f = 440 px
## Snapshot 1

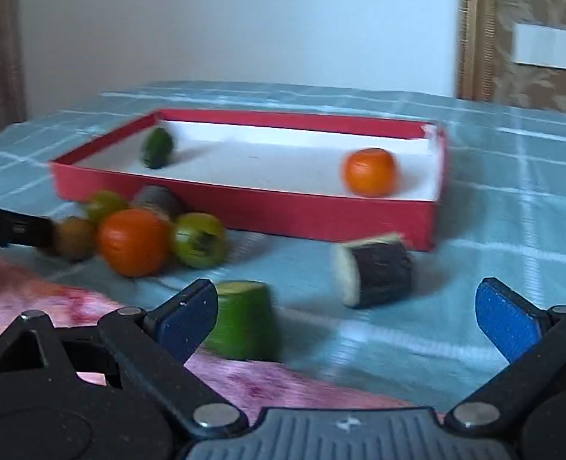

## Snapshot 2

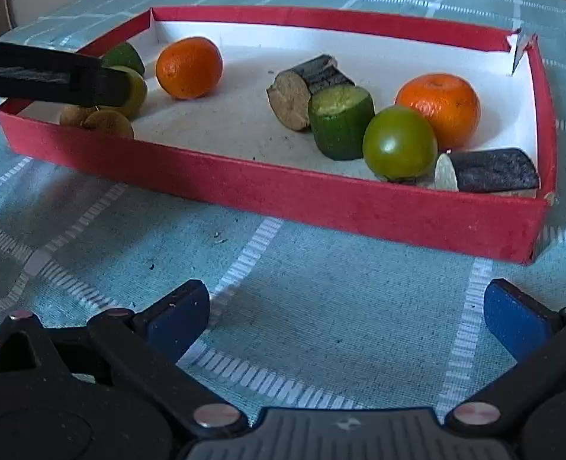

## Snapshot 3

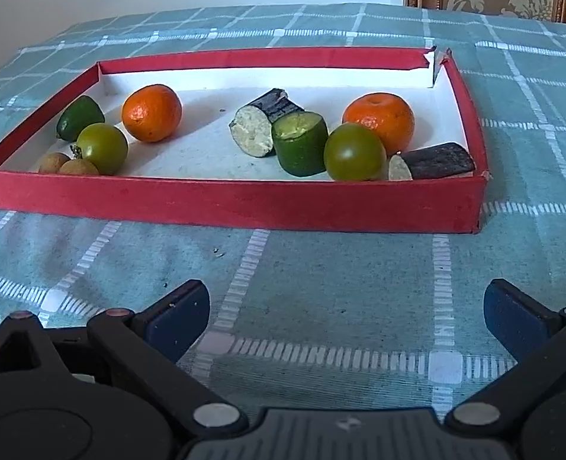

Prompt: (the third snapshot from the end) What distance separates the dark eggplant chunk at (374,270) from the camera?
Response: That's 208 mm.

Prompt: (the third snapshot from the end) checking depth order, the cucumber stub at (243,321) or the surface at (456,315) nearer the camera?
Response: It looks like the cucumber stub at (243,321) is nearer.

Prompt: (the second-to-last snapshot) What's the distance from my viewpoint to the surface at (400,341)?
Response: It's about 144 mm away.

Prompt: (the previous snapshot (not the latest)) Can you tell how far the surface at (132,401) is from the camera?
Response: Depth: 62 mm.

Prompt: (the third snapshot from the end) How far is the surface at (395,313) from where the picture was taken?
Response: That's 215 mm.

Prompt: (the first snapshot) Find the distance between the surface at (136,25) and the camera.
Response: 992 mm.

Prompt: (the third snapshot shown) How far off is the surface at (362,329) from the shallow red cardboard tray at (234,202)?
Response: They're about 85 mm apart.

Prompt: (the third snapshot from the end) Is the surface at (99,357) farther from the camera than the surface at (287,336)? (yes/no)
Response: No

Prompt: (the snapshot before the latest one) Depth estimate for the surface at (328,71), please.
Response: Somewhere near 222 mm.

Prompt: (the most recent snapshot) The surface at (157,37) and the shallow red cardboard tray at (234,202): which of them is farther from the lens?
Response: The surface at (157,37) is farther.

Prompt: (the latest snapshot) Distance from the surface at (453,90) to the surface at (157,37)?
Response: roughly 418 mm

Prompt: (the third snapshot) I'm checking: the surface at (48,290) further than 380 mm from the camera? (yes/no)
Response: No

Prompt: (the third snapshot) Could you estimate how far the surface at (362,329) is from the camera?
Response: That's 173 mm.

